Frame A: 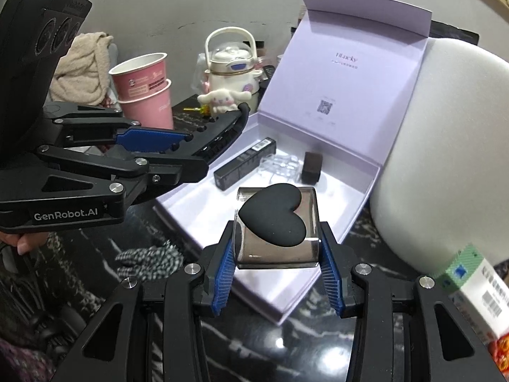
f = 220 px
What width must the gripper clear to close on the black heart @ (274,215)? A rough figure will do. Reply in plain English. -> It measures about 1 inch.
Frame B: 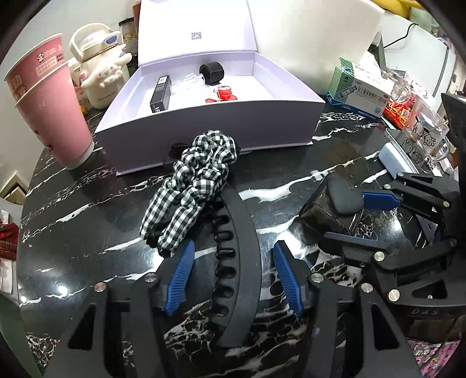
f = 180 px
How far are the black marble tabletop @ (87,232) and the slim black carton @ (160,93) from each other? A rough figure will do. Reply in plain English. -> I'd say 8 inches.
